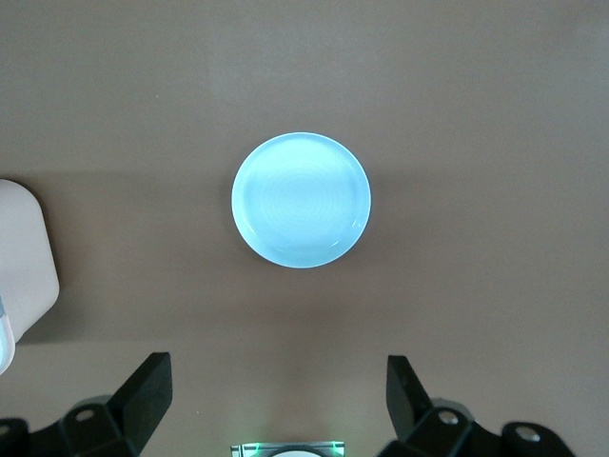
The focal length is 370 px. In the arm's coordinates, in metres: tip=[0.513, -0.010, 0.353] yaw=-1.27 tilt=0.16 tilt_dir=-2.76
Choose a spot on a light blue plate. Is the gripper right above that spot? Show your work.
Light blue plate: at (302, 201)
Going straight down, the gripper lands at: (292, 204)
Gap right in the image ≈ 0.013 m
Gap up in the image ≈ 0.003 m
Image right, in the arm's axes = (cos(yaw), sin(yaw)) = (cos(-1.27), sin(-1.27)) = (0.296, -0.955)
Image up, in the arm's axes = (-sin(yaw), cos(yaw)) = (0.955, 0.296)
Move = gap right × image right + gap up × image up = 0.013 × (0.296, -0.955) + 0.003 × (0.955, 0.296) = (0.007, -0.012) m
Goal = tip + move = (0.513, -0.010) + (0.007, -0.012) = (0.520, -0.022) m
Distance to move = √(0.007² + (-0.012)²) = 0.014 m
Lined up (within 0.02 m)? 0.014 < 0.02, so yes
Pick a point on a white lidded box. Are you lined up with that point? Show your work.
White lidded box: at (24, 251)
Going straight down, the gripper lands at: (292, 204)
Gap right in the image ≈ -0.325 m
Gap up in the image ≈ -0.038 m
Image right, in the arm's axes = (cos(yaw), sin(yaw)) = (cos(-1.27), sin(-1.27)) = (0.296, -0.955)
Image up, in the arm's axes = (-sin(yaw), cos(yaw)) = (0.955, 0.296)
Move = gap right × image right + gap up × image up = -0.325 × (0.296, -0.955) + (-0.038) × (0.955, 0.296) = (-0.132, 0.299) m
Goal = tip + move = (0.513, -0.010) + (-0.132, 0.299) = (0.381, 0.289) m
Distance to move = √((-0.132)² + 0.299²) = 0.327 m
Lined up (within 0.02 m)? 0.327 ≥ 0.02, so no
